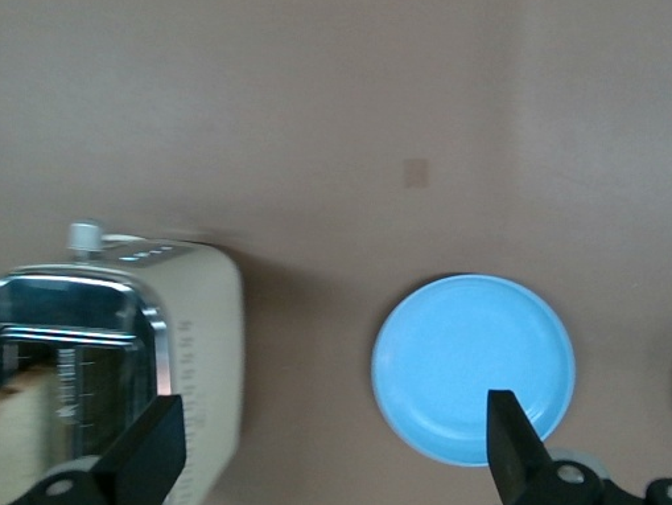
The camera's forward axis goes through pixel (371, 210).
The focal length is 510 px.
Give the coordinates of the toaster relative to where the fingertips meet when the gripper is closed, in mm, camera axes x right, y up, z backward.
=> [-177, -22, -205]
